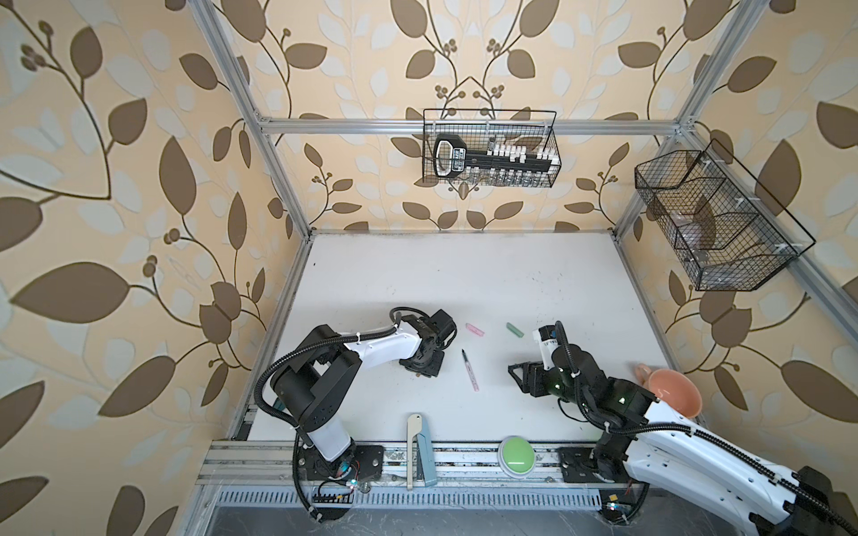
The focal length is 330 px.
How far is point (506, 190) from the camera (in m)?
1.127
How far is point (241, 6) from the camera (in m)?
0.745
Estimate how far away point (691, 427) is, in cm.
50.3
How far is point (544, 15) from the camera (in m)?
0.744
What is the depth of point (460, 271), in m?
1.105
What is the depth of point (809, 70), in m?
0.619
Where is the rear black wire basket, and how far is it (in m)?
(461, 148), 0.825 m
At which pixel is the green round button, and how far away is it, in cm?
(516, 458), 74.1 cm
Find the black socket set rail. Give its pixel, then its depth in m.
(452, 157), 0.847 m
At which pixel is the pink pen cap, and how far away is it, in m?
(473, 328), 0.966 m
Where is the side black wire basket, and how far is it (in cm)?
(722, 224), 76.2 cm
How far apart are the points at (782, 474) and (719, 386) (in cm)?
45.1
